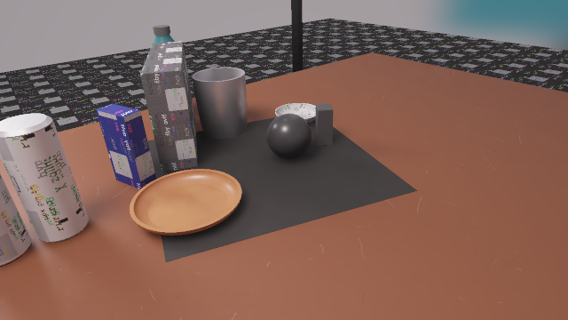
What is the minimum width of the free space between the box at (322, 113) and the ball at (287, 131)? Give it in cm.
2.2

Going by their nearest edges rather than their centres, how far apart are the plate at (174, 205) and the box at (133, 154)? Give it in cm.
1.5

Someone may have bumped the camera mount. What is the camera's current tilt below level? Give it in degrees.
29

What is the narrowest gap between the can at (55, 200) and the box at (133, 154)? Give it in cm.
7.2

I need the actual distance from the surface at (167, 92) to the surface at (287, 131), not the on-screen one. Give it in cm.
16.8

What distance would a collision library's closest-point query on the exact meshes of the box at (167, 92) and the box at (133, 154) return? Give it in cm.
2.2

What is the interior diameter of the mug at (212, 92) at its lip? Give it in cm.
7.9

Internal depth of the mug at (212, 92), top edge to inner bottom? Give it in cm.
9.5

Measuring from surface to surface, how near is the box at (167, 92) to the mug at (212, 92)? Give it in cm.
0.8

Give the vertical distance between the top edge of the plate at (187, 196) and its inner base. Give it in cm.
1.3

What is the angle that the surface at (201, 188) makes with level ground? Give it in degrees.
0

